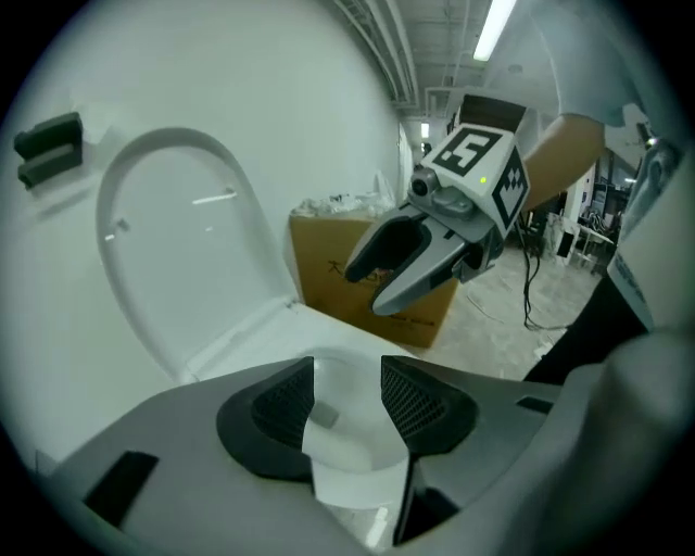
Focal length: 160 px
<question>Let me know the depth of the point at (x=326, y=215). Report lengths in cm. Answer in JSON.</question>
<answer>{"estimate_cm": 75.0}</answer>
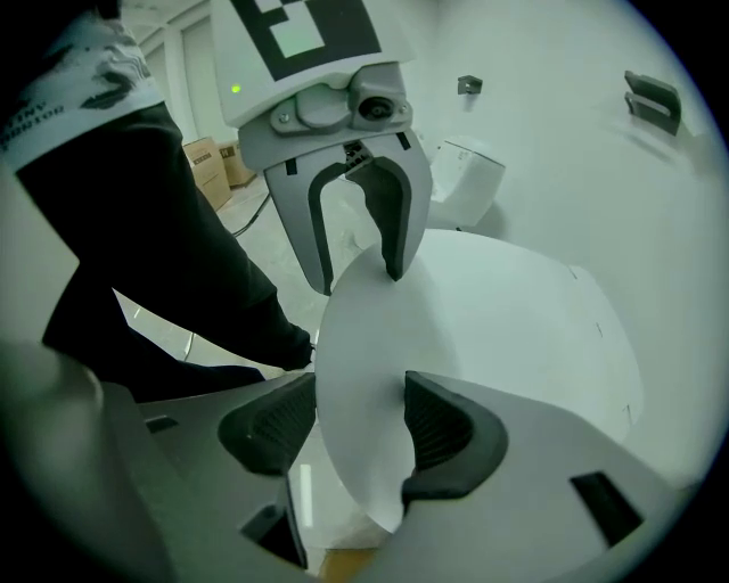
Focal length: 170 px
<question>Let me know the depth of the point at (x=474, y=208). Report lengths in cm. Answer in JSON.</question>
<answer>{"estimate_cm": 64.5}</answer>
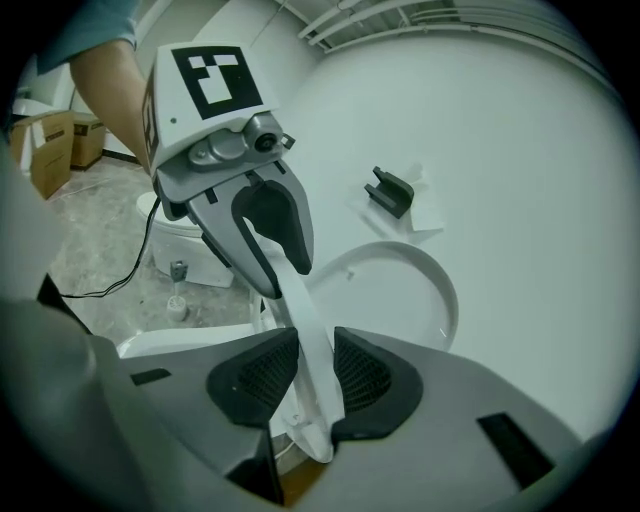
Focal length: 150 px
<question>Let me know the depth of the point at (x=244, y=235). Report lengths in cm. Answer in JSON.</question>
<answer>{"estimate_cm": 10.1}</answer>
